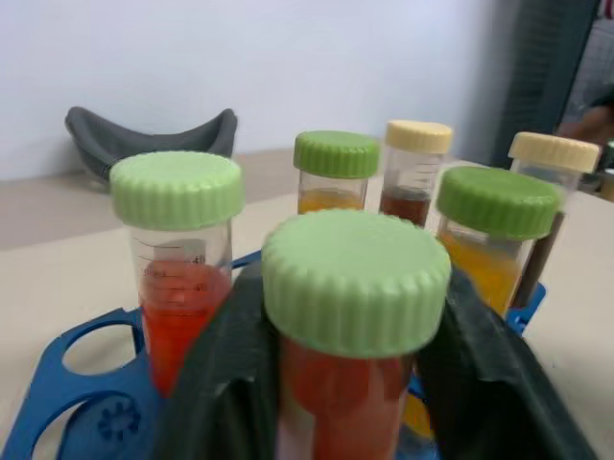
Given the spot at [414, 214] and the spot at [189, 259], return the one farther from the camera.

the spot at [414, 214]

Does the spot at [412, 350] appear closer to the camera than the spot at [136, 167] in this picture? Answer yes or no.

yes

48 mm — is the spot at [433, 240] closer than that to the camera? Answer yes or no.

no

